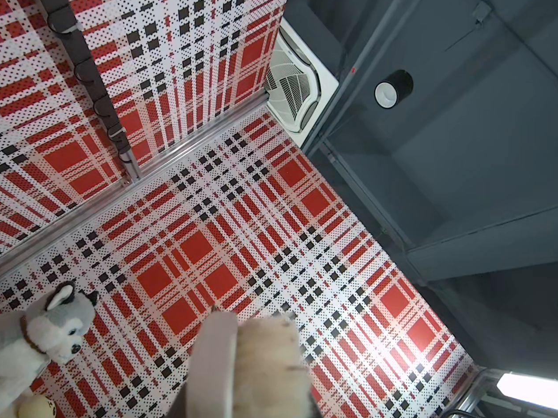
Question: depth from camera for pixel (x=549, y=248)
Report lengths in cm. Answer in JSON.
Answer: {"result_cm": 212.5}

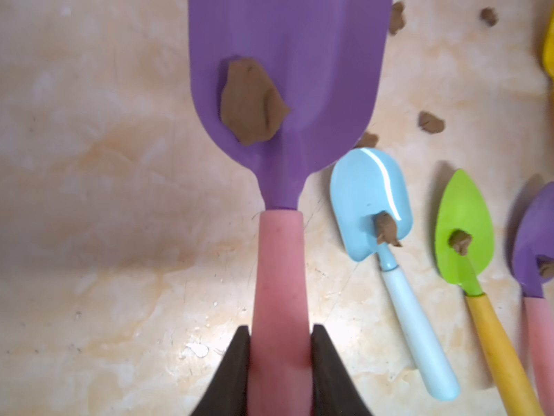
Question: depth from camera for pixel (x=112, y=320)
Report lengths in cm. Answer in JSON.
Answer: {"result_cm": 16.7}

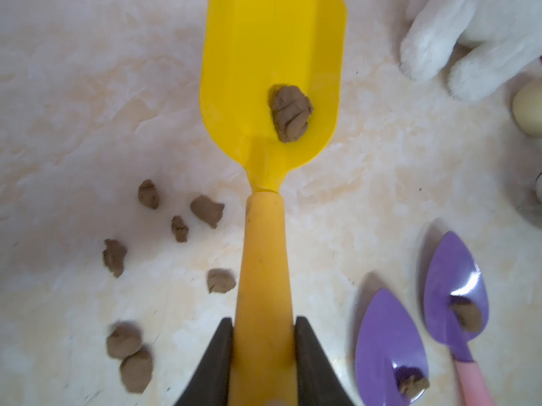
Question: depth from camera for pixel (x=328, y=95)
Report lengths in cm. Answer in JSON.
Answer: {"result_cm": 12.0}

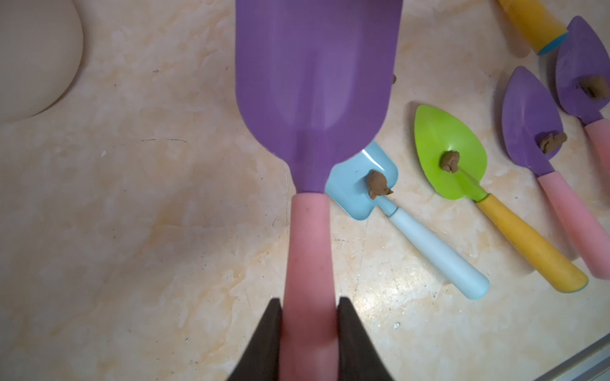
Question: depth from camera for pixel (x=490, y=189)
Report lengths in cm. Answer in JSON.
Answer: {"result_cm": 23.7}

